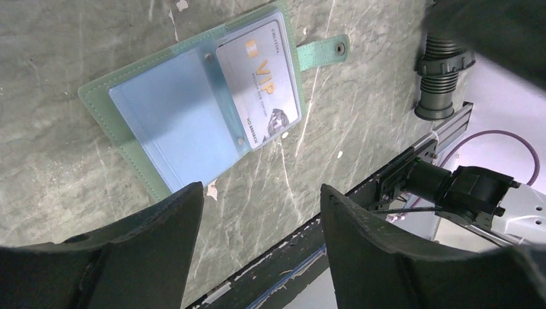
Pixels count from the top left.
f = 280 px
Input: Reading the picture upward from its lower edge, which comes last, the silver card lettered VIP or the wallet?
Output: The silver card lettered VIP.
Input: When packing a bag, which of the silver card lettered VIP or the wallet is the bulkier item to fit in?
Output: The wallet.
Input: Would a sleeve tailored to the wallet be too loose on the silver card lettered VIP?
Output: Yes.
